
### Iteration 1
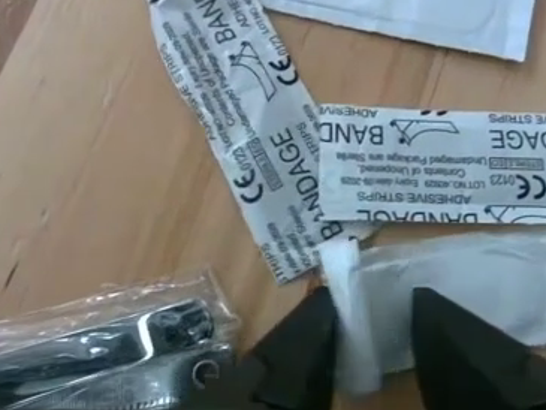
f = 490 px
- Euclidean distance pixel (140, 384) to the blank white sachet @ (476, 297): 7cm

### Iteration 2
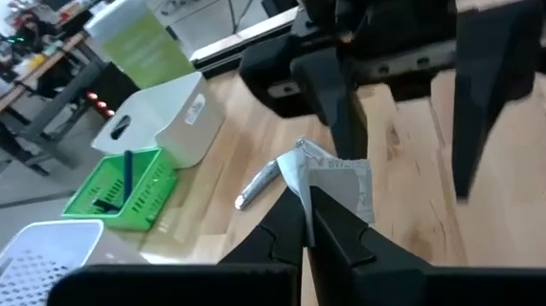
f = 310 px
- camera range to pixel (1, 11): 307cm

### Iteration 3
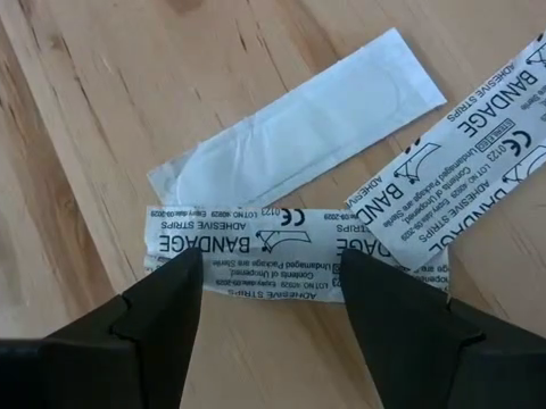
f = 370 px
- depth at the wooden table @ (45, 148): 12cm

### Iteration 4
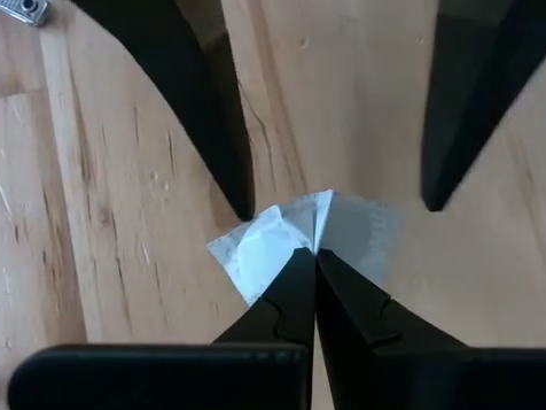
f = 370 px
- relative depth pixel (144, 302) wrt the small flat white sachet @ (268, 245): 3cm
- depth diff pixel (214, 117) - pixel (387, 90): -6cm
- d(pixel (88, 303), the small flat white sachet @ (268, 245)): 8cm
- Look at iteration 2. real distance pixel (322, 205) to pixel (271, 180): 28cm
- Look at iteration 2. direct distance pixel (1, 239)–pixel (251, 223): 373cm
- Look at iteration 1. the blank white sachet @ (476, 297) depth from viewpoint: 9cm
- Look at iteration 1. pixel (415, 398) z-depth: 9cm
